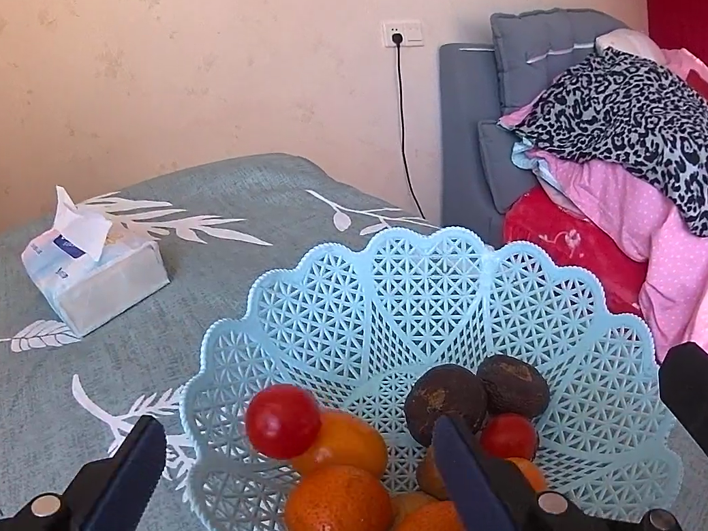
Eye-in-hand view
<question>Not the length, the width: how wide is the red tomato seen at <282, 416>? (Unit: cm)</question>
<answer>2.8 cm</answer>
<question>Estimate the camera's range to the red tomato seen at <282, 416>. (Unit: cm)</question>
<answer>14.9 cm</answer>
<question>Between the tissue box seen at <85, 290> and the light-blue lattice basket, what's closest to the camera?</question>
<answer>The light-blue lattice basket</answer>
